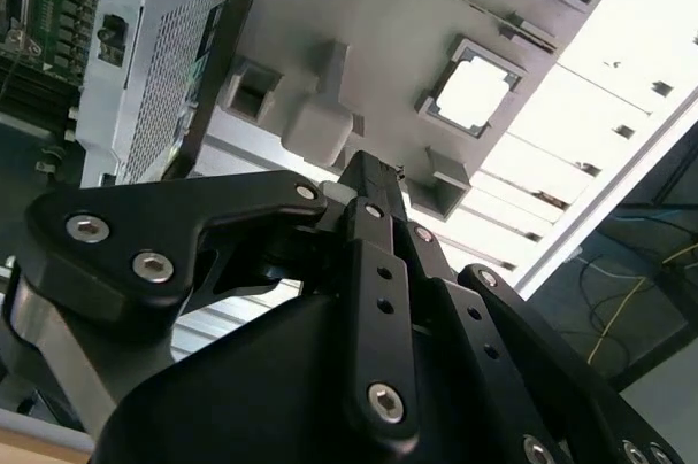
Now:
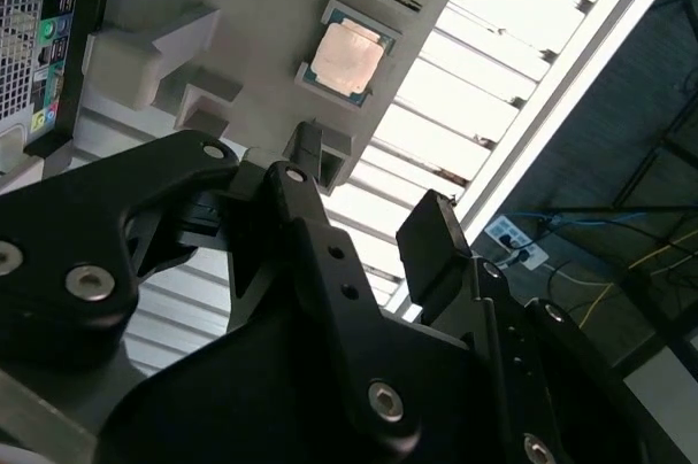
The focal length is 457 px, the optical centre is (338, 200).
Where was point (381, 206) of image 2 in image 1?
[480, 226]
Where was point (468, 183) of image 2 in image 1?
[567, 205]
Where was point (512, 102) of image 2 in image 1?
[618, 131]
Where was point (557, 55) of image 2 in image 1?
[670, 88]
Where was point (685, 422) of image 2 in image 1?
out of view
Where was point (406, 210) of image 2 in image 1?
[506, 231]
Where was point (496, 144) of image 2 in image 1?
[598, 170]
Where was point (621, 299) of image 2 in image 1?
[654, 292]
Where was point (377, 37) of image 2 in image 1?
[505, 74]
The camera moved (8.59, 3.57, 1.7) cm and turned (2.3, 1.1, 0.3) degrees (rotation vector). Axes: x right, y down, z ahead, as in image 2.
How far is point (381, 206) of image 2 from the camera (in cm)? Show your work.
Match in image 1: (480, 226)
Lens distortion: small
Corrected for the turn = (480, 226) rotated by (-2.3, -1.1, -0.3) degrees = (471, 244)
Parallax in x = 471 - 381 = 90 px
Pixels from centre = 471 - 338 = 133 px
Depth = (focal length · move right - pixels from centre · move ahead) / parallax = (457 · 8.59 - 133 · 1.7) / 90 = (3925.63 - 226.1) / 90 = 3699.53 / 90 = 41.1 cm
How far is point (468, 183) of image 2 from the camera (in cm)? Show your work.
Match in image 1: (567, 205)
Lens distortion: small
Corrected for the turn = (567, 205) rotated by (-2.3, -1.1, -0.3) degrees = (556, 222)
Parallax in x = 556 - 468 = 88 px
Pixels from centre = 556 - 338 = 218 px
Depth = (focal length · move right - pixels from centre · move ahead) / parallax = (457 · 8.59 - 218 · 1.7) / 88 = (3925.63 - 370.6) / 88 = 3555.03 / 88 = 40.4 cm
